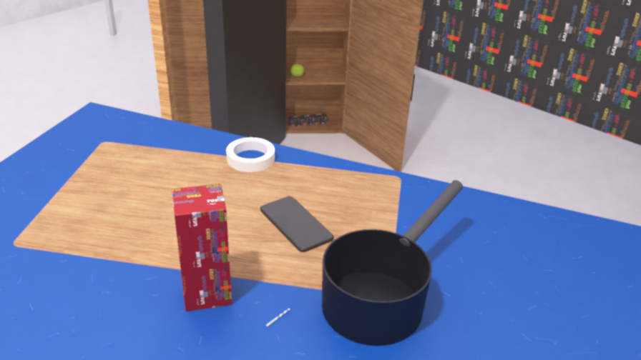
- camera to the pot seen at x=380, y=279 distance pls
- 1.09 m
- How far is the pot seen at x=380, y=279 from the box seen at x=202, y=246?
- 0.32 m
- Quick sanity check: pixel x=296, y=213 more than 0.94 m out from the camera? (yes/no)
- yes
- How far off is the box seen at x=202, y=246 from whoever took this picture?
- 0.95 m
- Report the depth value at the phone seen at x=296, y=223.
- 1.20 m
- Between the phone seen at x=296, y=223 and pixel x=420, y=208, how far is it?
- 0.26 m
